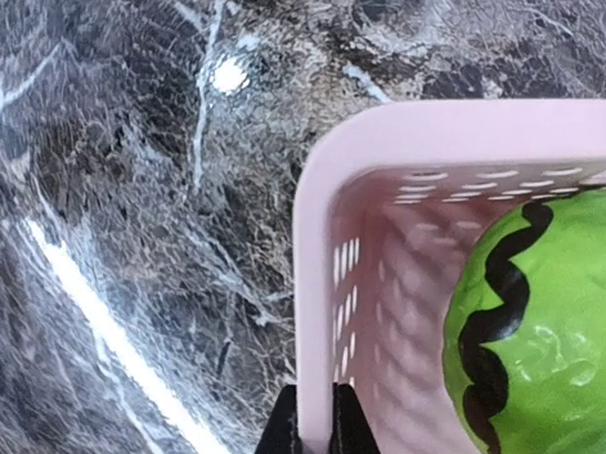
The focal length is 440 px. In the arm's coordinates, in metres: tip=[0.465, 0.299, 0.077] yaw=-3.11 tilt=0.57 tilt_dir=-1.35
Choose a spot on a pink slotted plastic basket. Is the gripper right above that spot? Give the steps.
Pink slotted plastic basket: at (534, 149)
Going straight down, the gripper lands at: (316, 403)
Offset right in the image ≈ 0.041 m
Offset up in the image ≈ 0.054 m
Image right, in the arm's axes = (cos(yaw), sin(yaw)) = (cos(-3.11), sin(-3.11)) = (-1.000, -0.032)
Image up, in the arm's axes = (-sin(yaw), cos(yaw)) = (0.032, -1.000)
Move = offset right × image right + offset up × image up = 0.041 × (-1.000, -0.032) + 0.054 × (0.032, -1.000) = (-0.039, -0.055) m
Goal = tip + move = (0.465, 0.299) + (-0.039, -0.055) = (0.426, 0.244) m
Distance to move = √((-0.039)² + (-0.055)²) = 0.067 m
Lined up (within 0.02 m)? 0.067 ≥ 0.02, so no
